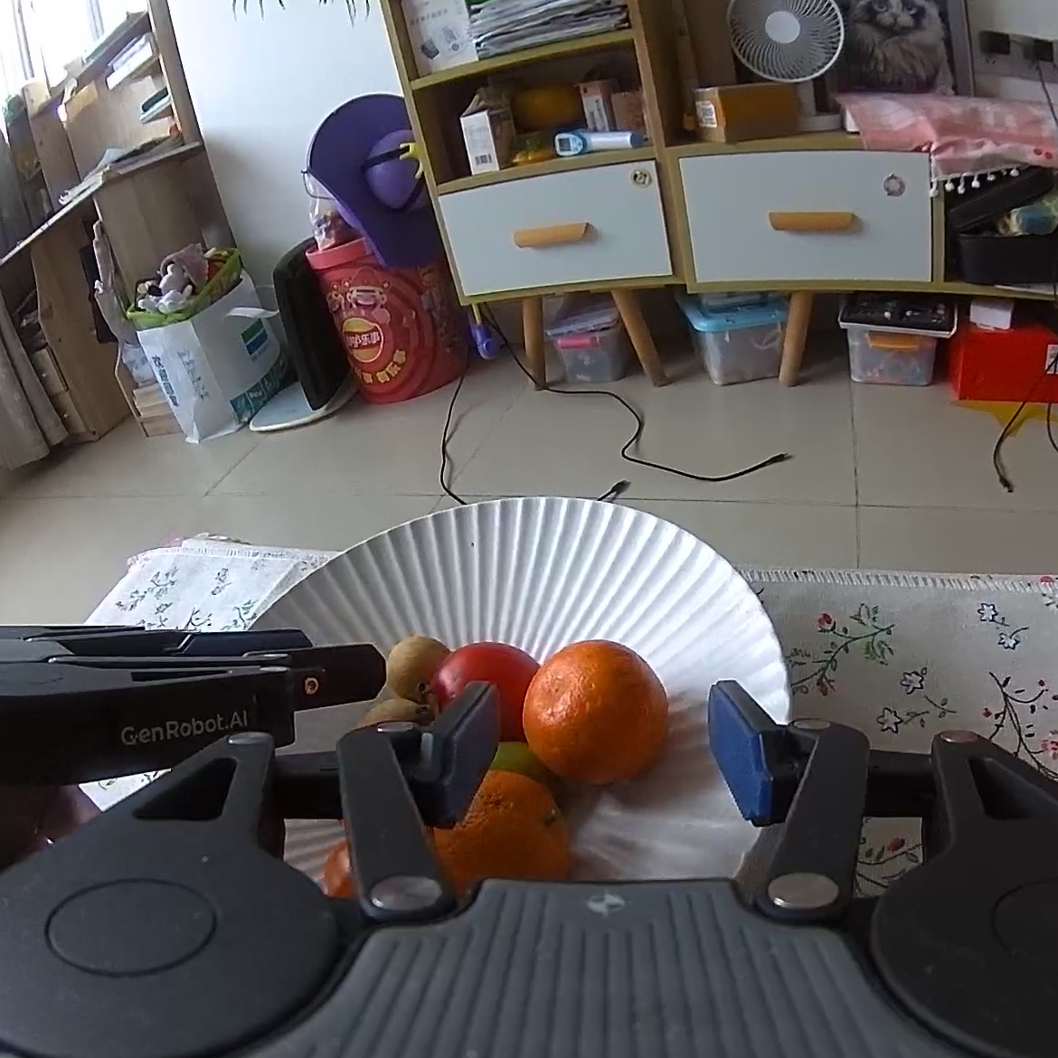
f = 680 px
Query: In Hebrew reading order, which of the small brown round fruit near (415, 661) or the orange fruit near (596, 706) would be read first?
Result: The orange fruit.
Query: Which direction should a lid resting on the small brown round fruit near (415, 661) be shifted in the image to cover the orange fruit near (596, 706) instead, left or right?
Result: Right.
